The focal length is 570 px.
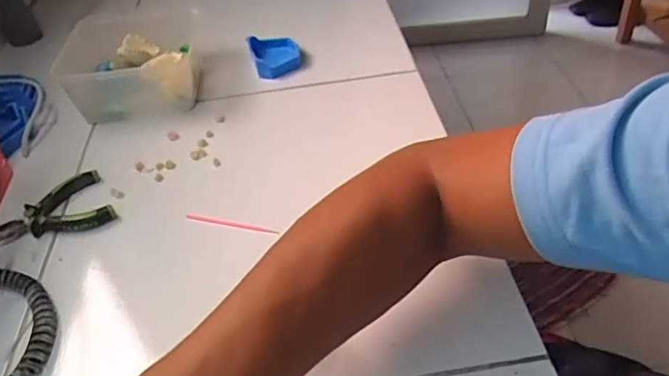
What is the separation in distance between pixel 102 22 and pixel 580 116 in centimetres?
64.3

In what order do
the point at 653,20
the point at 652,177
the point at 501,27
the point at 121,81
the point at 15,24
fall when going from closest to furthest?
the point at 652,177, the point at 121,81, the point at 15,24, the point at 653,20, the point at 501,27

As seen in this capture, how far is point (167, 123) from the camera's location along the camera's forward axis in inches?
25.85

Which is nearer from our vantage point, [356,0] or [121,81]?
[121,81]

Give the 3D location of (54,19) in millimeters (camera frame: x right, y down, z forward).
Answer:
(-432, -261, 869)

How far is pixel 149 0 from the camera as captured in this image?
0.997m

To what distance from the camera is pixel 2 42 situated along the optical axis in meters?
0.808

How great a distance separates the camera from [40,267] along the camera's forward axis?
52.3 centimetres

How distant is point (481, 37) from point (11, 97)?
65.30 inches

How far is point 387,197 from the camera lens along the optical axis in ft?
1.219

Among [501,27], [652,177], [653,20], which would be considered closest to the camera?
[652,177]

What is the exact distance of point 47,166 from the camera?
622 mm

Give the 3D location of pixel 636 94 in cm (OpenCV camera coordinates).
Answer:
(16.7, -5.2, 31.4)

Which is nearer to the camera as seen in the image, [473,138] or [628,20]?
[473,138]

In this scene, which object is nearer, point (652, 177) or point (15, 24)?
point (652, 177)

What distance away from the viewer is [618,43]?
6.340ft

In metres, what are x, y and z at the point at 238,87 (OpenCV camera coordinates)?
(-0.119, -0.124, 0.701)

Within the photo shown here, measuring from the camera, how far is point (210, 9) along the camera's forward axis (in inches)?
41.09

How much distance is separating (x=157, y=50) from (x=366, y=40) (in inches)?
22.39

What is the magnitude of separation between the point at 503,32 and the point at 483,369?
5.854ft

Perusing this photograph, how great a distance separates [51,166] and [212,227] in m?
0.219

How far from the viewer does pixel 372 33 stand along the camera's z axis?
1.176 m

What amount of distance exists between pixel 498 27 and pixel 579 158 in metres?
1.801
